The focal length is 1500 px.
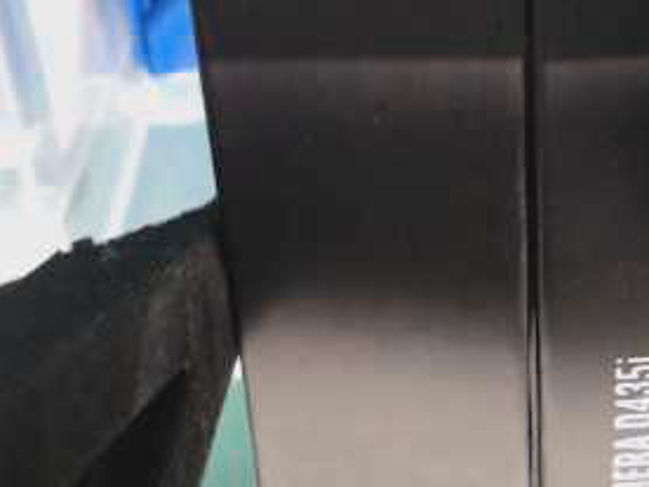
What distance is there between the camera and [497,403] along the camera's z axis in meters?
0.161

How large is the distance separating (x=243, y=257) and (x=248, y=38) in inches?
0.98

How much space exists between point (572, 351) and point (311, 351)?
2.7 cm

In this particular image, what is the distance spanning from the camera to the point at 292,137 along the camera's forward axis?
5.69 inches

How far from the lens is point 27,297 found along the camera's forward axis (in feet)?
0.413

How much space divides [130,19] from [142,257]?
299 mm

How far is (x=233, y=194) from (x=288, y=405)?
1.06 inches

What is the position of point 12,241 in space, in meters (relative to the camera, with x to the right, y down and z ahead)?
(-0.066, -0.001, 0.326)

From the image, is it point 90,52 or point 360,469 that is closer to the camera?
point 360,469

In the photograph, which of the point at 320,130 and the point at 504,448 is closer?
the point at 320,130

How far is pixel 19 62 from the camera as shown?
0.315m

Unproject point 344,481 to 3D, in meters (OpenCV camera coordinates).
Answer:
(0.002, 0.026, 0.168)

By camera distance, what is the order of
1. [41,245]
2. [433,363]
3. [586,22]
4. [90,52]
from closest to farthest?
[586,22], [433,363], [41,245], [90,52]

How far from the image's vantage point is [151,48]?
1.435ft

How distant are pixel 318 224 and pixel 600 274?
0.029 meters

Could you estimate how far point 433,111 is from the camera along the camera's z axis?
142 millimetres

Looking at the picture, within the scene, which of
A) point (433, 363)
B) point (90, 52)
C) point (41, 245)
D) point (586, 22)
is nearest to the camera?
point (586, 22)

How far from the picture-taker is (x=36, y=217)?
1.063 ft

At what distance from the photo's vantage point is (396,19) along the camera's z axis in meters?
0.136

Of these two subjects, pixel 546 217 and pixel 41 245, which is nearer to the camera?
pixel 546 217

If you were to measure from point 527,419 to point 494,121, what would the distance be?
0.037 metres

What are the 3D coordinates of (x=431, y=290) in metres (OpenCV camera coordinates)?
(0.011, 0.005, 0.153)

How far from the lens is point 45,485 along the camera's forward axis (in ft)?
0.363
